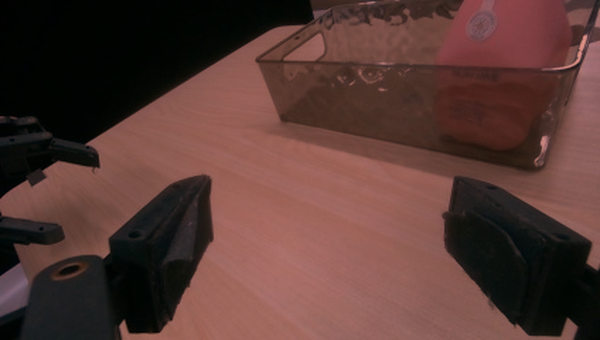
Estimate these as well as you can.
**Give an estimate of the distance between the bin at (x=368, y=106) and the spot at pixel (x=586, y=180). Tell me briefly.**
Best guess: 0.156 m.

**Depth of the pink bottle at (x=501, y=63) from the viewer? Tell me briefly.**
0.189 m from the camera.

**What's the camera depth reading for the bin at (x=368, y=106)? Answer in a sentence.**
The bin at (x=368, y=106) sits about 0.265 m away.

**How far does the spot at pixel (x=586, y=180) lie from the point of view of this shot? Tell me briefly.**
About 0.200 m.

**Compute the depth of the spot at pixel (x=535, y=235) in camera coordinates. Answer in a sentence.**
The depth is 0.065 m.

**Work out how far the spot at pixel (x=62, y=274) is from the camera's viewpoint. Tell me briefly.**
0.060 m, roughly.

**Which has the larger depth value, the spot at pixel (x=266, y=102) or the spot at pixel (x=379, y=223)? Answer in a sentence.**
The spot at pixel (x=266, y=102) lies farther out.

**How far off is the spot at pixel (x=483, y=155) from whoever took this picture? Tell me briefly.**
Looks like 0.230 m.

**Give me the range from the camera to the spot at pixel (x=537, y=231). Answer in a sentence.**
Its depth is about 0.065 m.

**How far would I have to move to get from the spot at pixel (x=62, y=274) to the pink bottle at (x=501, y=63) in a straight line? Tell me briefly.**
Roughly 0.232 m.

